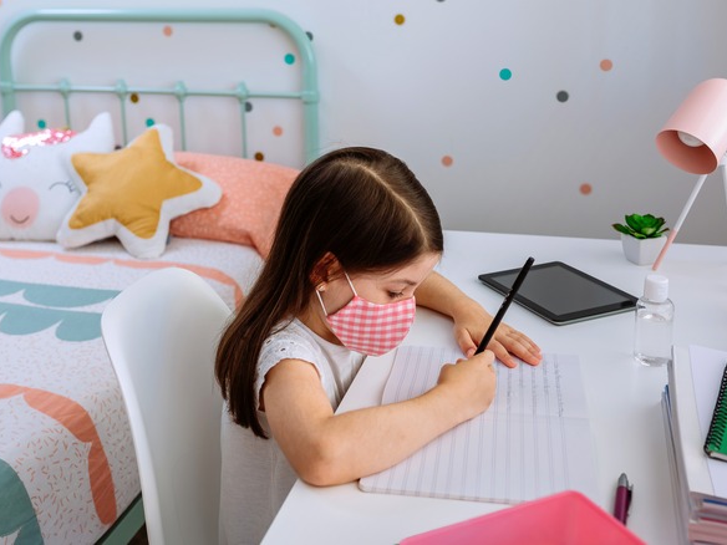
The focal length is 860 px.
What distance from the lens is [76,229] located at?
226 cm

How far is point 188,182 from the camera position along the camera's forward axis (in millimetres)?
2298

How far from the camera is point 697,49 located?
220 cm

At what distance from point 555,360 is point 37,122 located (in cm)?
217

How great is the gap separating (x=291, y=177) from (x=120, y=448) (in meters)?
1.03

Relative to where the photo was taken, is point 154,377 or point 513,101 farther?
point 513,101

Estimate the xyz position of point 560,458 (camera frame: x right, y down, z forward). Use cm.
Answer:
(21, 20, 92)

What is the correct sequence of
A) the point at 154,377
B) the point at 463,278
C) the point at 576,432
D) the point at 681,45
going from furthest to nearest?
1. the point at 681,45
2. the point at 463,278
3. the point at 154,377
4. the point at 576,432

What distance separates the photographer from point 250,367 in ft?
3.38

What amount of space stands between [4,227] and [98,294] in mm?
545

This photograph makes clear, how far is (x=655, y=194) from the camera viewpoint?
2340mm

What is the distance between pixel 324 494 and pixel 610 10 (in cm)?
175

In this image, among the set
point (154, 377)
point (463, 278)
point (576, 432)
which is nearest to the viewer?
point (576, 432)

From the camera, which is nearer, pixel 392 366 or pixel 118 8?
pixel 392 366

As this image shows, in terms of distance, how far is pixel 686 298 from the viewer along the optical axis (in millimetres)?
1387

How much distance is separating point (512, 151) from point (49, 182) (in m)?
1.29

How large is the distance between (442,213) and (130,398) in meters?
1.57

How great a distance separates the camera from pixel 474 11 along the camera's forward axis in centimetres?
230

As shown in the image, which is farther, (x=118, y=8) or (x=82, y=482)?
(x=118, y=8)

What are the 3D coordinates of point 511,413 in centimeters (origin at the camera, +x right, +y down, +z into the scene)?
(17, 16, 101)

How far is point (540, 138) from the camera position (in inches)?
93.3

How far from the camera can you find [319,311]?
1085 millimetres

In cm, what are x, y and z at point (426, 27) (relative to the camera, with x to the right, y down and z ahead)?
(17, -66, 235)
